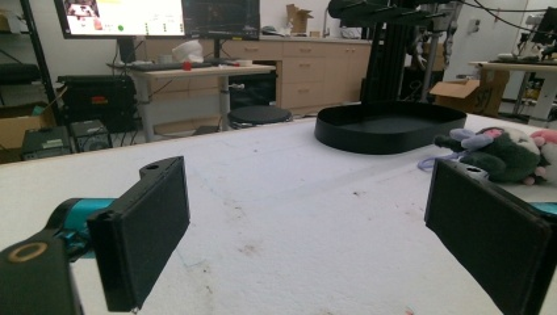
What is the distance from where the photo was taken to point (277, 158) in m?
0.36

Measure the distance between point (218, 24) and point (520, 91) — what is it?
12.373 ft

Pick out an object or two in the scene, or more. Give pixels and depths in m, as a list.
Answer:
- plush [498, 151]: 0.293 m

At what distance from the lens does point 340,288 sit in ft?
0.56

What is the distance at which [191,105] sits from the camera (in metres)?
1.92

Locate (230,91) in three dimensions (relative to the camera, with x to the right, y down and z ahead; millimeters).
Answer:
(-435, -598, 2572)

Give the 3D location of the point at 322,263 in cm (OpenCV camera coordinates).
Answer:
(2.9, 7.1, 19.1)

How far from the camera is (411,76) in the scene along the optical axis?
3.53 metres

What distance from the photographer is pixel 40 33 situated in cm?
227.2

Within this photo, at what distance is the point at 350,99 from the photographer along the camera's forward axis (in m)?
3.46

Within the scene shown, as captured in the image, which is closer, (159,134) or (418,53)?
(159,134)

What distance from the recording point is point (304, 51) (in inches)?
113.53

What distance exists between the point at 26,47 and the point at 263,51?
6.236 ft

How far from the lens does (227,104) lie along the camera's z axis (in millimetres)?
2063

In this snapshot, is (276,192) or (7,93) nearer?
(276,192)

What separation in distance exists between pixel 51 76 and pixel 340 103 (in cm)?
284.4

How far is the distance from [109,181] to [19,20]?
283.9 centimetres

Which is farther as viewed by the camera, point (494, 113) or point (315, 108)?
point (315, 108)
